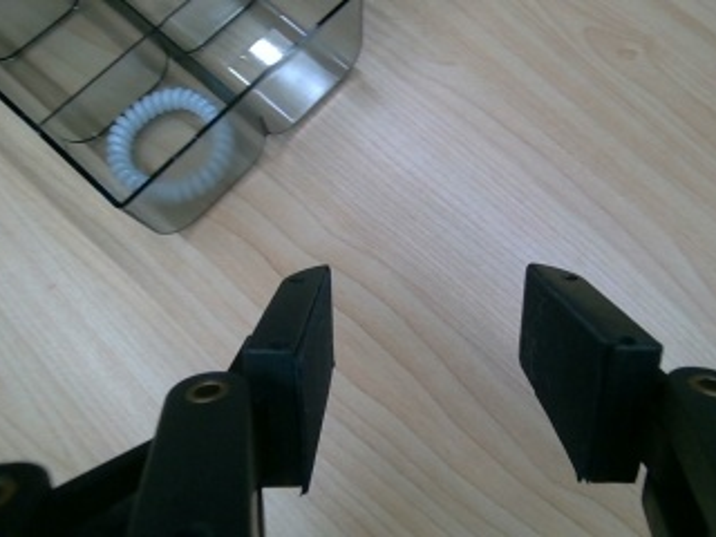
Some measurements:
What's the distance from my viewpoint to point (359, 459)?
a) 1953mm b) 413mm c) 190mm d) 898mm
c
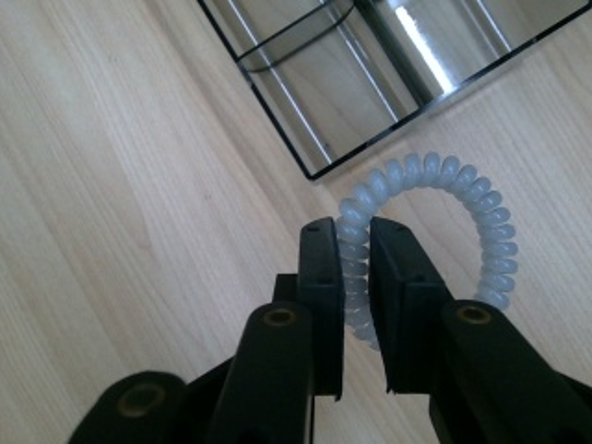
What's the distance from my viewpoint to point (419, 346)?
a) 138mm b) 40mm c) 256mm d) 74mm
d
